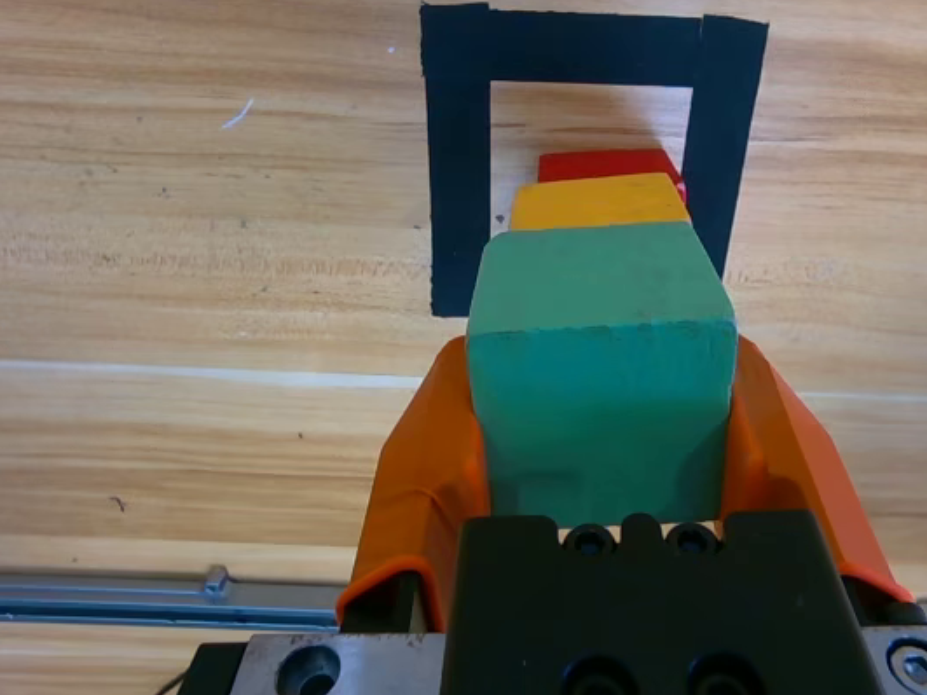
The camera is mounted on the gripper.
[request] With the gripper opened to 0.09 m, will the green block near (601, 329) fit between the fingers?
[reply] yes
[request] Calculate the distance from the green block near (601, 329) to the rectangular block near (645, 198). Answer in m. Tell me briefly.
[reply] Looks like 0.062 m.
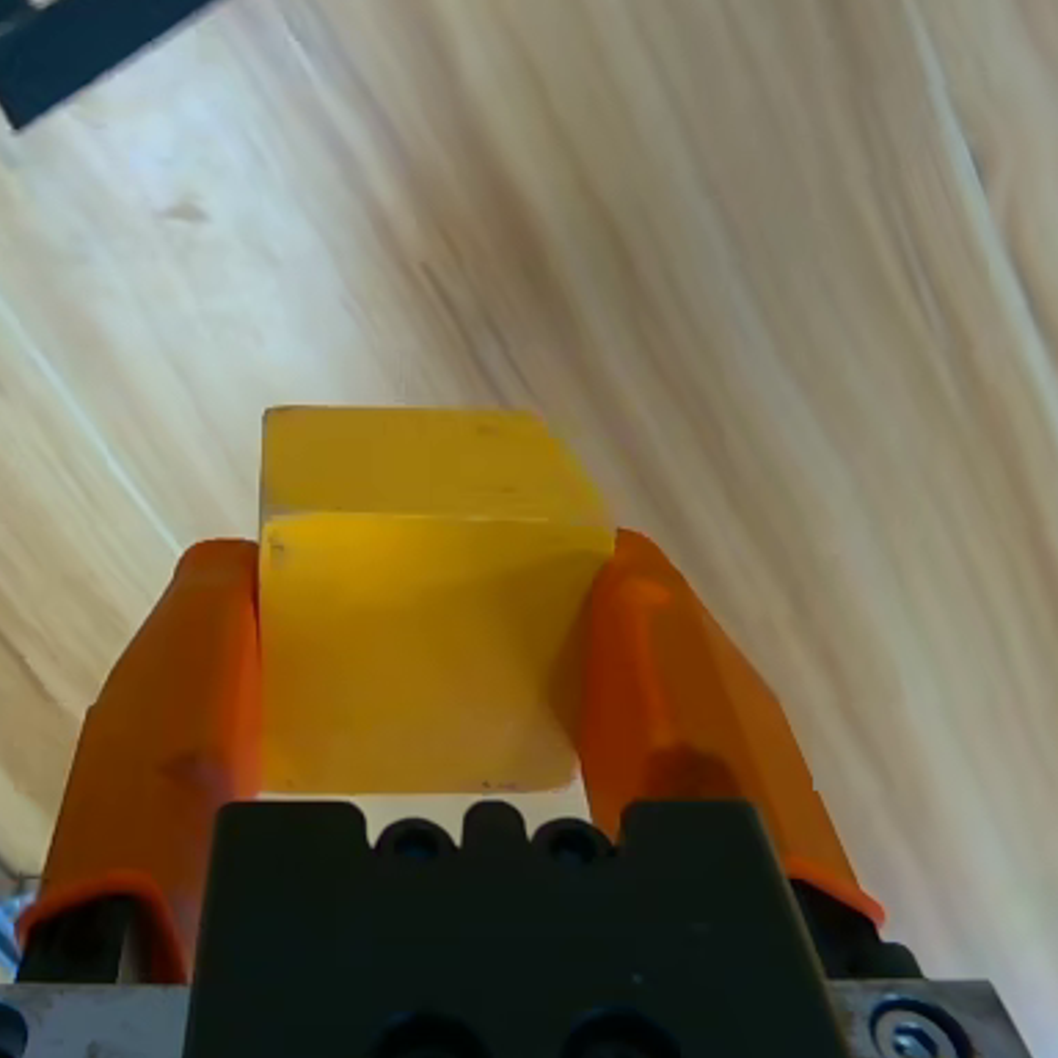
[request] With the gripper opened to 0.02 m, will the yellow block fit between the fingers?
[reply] no
